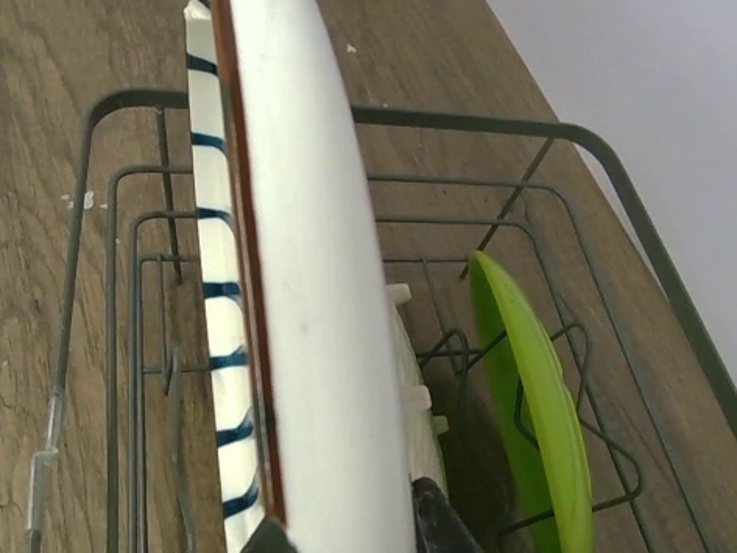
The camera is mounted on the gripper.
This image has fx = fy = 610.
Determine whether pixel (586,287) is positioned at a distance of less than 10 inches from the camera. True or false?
false
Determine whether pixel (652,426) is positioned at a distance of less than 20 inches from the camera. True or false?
true
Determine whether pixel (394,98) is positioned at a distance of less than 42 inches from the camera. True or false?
true
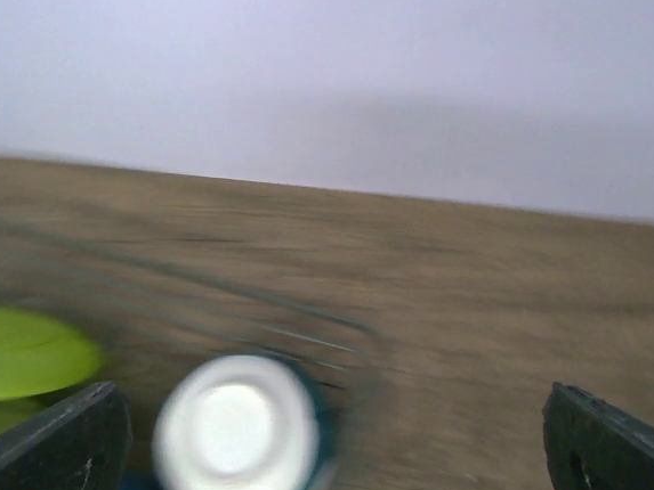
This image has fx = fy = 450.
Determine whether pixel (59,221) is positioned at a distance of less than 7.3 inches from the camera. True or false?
false
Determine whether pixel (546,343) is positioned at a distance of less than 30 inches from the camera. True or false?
true
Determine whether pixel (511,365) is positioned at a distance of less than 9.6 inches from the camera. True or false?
false
